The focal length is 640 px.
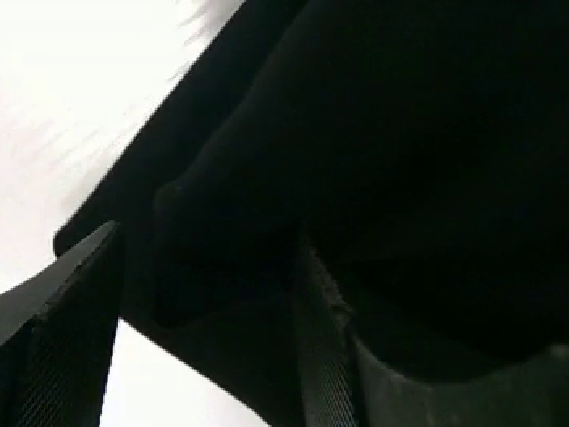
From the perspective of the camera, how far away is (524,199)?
146 mm

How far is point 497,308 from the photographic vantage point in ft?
0.506

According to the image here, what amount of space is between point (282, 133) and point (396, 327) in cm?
6.6

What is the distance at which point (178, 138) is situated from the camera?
15.7 cm

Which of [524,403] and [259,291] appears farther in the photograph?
[259,291]

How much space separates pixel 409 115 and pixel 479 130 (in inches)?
0.62

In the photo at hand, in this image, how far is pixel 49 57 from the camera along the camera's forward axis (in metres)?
0.164

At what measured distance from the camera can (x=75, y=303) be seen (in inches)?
3.91

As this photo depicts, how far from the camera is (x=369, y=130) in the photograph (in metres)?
0.142

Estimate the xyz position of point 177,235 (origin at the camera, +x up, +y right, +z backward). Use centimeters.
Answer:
(-0.5, -2.6, -15.3)

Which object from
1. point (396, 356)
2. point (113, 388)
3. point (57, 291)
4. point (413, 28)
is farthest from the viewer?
point (113, 388)

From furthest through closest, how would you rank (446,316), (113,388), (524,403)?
(113,388), (446,316), (524,403)

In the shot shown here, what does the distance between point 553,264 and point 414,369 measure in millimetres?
92

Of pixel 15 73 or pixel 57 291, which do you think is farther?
pixel 15 73

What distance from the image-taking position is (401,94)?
13.9cm

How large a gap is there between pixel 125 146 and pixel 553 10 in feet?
0.362

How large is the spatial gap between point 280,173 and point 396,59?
1.42 inches

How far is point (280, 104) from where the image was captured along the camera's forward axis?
0.465 feet

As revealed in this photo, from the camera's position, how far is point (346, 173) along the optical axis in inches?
5.74

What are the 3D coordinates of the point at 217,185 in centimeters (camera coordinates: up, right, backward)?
(0.7, -1.6, -14.8)

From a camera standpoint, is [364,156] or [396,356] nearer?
[396,356]

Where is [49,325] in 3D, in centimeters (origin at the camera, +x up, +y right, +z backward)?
(-1.6, -3.3, -8.7)

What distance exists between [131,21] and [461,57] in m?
0.082
